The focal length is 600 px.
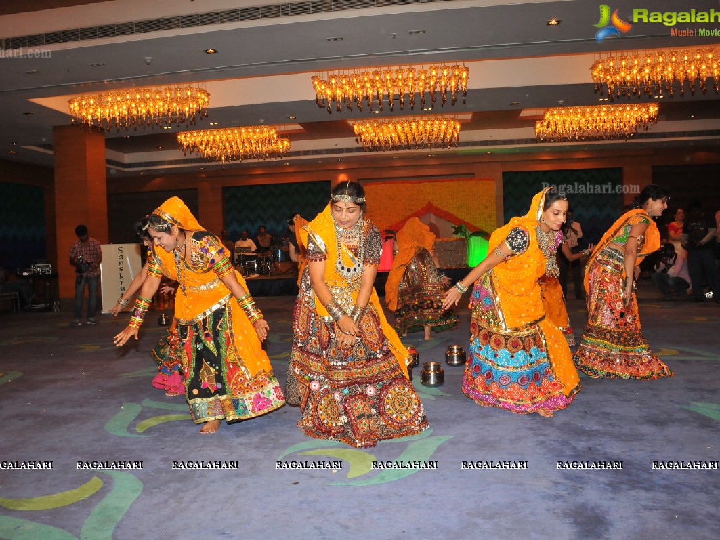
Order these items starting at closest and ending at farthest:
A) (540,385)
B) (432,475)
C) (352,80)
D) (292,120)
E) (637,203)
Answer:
(432,475) < (540,385) < (637,203) < (352,80) < (292,120)

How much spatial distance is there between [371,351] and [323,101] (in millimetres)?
7588

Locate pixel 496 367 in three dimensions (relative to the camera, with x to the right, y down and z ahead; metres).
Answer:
(0.88, 0.63, 3.88)

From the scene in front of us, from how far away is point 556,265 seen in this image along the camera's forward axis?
4123 millimetres

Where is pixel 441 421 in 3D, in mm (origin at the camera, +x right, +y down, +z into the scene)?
(508, 937, 3741)

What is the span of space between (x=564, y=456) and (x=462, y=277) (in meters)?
9.57

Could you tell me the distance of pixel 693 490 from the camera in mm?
2621

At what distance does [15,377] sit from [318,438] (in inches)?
140

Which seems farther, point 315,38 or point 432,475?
point 315,38

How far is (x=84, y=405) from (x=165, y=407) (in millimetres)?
660

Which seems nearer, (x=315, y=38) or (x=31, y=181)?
(x=315, y=38)

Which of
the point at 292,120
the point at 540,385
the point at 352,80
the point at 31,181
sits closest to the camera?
the point at 540,385

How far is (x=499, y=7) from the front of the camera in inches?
251

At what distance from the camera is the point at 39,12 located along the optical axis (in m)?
7.16

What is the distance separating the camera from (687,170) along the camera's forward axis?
1702cm

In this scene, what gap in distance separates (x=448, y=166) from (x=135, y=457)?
14698mm

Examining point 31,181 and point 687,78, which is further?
point 31,181

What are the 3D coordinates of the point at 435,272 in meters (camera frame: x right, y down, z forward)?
(0.87, 0.03, 6.92)

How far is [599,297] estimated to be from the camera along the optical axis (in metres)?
4.86

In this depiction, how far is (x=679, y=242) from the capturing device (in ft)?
33.3

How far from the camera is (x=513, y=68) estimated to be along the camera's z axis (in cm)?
975

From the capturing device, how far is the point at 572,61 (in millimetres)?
9633

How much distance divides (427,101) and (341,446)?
8.82 m
